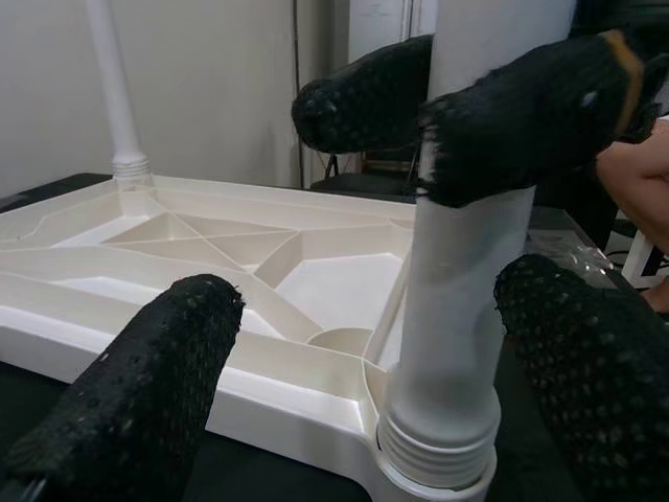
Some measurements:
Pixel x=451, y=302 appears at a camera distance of 15.6 centimeters.
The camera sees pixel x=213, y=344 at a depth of 8.3 centimeters.
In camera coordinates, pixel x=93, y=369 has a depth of 6.2 centimeters.
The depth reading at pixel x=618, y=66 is 9.8 centimeters.
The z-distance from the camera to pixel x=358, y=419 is 23.0 centimeters.
